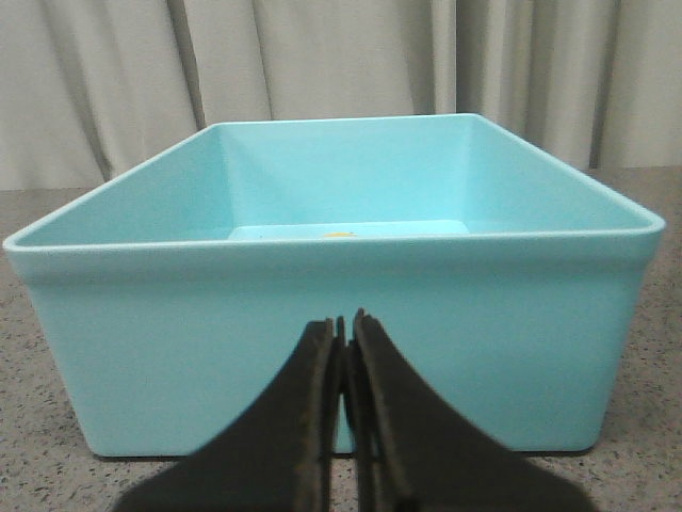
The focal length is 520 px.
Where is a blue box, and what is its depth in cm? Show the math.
Location: (178, 280)
Endpoints: (27, 288), (640, 280)
Apparent size = √((640 - 27)² + (288 - 280)²) = 613 px
Actual size ≈ 22.0 cm
Depth = focal length · actual size / apparent size = 520 · 22.0 / 613 = 18.7 cm
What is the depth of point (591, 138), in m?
0.693
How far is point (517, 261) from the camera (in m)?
0.183
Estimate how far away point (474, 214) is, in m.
0.455
